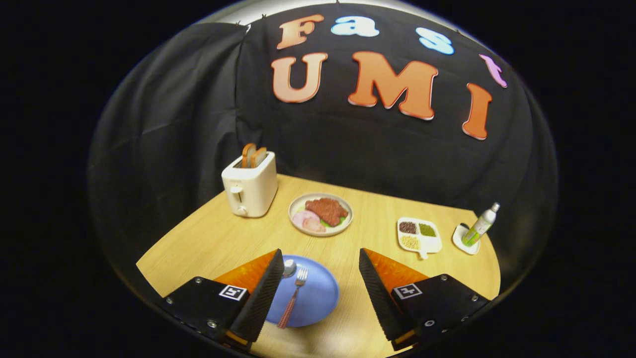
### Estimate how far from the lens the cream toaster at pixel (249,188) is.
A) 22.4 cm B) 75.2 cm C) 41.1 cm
C)

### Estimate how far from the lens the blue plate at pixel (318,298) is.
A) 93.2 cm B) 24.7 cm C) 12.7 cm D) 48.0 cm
B)

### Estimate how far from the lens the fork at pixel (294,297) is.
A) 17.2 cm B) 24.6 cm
B)

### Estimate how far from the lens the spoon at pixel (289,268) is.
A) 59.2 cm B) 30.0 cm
B)

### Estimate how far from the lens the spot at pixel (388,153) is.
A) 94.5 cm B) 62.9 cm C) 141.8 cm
B)

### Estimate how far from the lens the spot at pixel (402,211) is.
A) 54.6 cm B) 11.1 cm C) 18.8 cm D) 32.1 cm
A)

